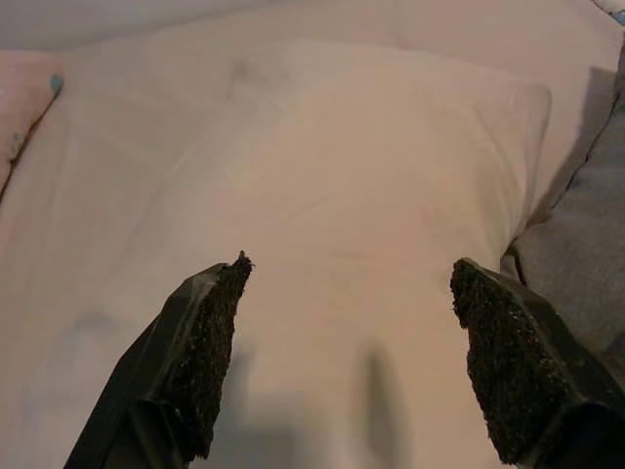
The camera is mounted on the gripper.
**Estimate the distance from the camera to the white cover @ (342, 204). (Unit: cm) Number only.**
26.6

